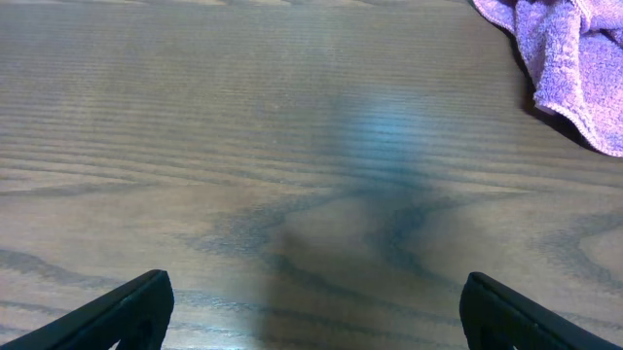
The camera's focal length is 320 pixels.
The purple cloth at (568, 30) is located eleven inches from the end effector's fingertips.
